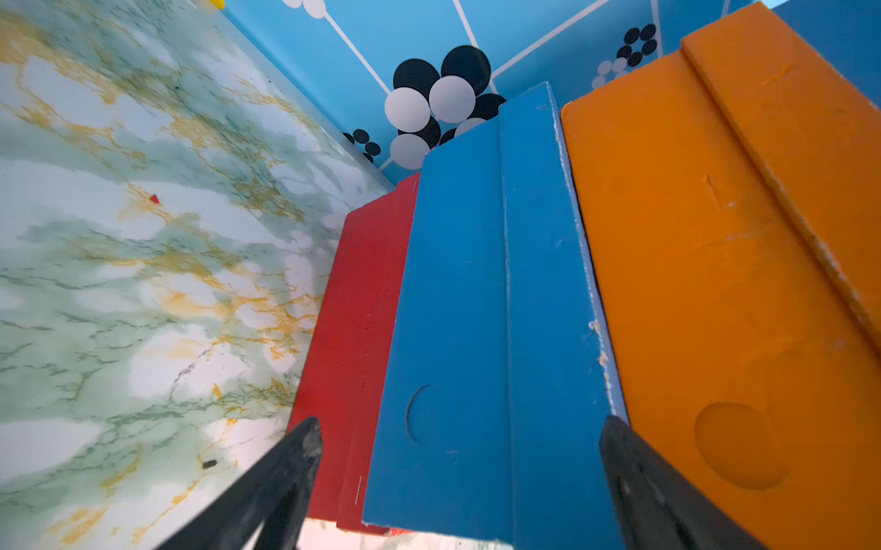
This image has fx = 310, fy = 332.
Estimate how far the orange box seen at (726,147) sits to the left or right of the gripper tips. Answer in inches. 5.3in to the right
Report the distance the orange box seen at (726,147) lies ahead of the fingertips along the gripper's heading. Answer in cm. about 9.8cm
